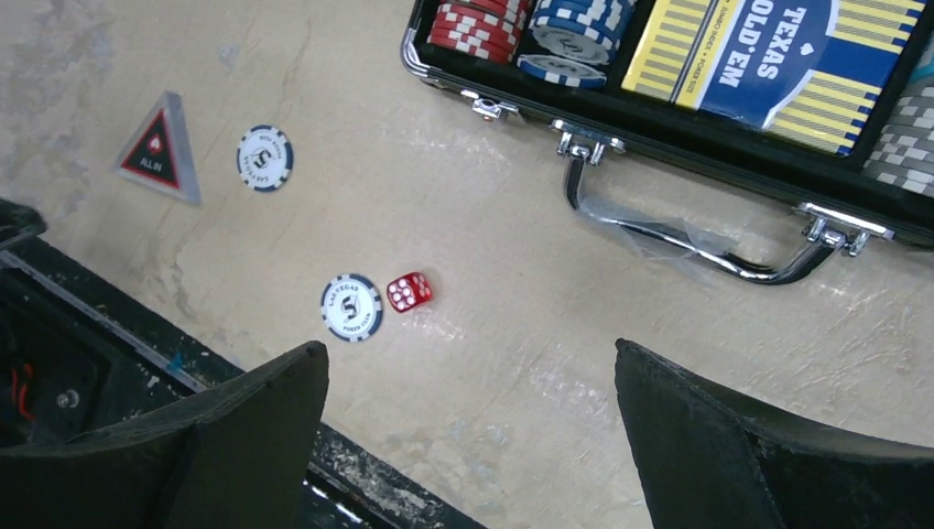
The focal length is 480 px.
The straight-line distance between the gripper tips and the red die near <409, 291> is 0.109 m.
The fingertips would come level with the blue-and-white poker chip near <351, 308> after a forward move of 0.094 m.
The left-right offset of the blue-and-white poker chip near <351, 308> with respect to the end effector is 0.070 m left.
